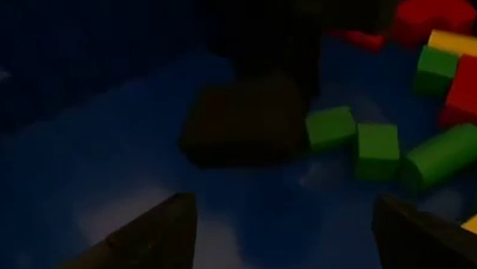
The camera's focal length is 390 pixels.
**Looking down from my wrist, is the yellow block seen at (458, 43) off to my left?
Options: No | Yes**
No

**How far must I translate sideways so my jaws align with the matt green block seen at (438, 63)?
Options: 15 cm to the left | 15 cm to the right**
15 cm to the right

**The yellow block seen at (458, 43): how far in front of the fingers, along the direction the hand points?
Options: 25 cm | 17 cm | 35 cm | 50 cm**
25 cm

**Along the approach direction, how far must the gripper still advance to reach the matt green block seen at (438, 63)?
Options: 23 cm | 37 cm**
23 cm

